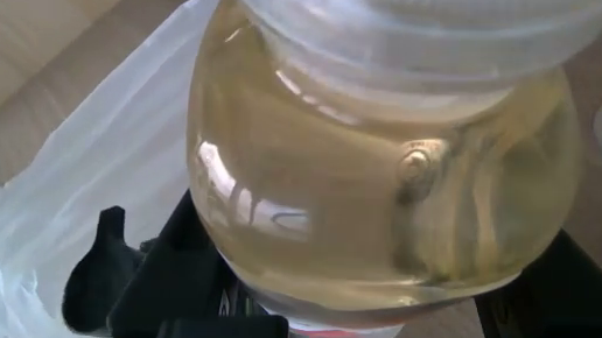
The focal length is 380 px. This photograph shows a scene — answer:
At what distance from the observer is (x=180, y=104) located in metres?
0.276

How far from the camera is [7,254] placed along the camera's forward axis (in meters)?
0.265

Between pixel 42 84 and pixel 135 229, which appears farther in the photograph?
pixel 42 84

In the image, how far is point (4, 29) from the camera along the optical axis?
45.4cm

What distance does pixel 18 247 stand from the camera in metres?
0.266

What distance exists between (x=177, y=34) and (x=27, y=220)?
161mm

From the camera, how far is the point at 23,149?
396mm

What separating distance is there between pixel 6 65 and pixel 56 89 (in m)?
0.096

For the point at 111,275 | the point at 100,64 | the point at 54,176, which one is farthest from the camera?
the point at 100,64

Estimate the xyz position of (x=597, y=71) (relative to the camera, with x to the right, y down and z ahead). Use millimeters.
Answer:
(200, -66, 249)

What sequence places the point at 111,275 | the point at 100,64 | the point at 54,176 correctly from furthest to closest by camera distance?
the point at 100,64
the point at 54,176
the point at 111,275

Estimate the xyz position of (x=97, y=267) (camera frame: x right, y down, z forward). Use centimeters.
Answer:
(-8.4, 4.1, 16.1)

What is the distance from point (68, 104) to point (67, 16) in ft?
0.491

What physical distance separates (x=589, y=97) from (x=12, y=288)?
1.350 feet

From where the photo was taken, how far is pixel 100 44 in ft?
1.522

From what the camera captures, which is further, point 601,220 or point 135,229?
point 135,229

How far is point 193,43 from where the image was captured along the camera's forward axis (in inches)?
10.47

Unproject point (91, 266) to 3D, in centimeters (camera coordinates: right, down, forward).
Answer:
(-8.6, 4.0, 16.1)

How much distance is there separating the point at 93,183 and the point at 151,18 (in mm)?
275

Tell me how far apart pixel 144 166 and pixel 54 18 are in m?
0.346

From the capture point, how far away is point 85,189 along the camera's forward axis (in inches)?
10.39

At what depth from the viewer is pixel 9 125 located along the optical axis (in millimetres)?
431

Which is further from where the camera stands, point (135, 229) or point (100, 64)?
point (100, 64)
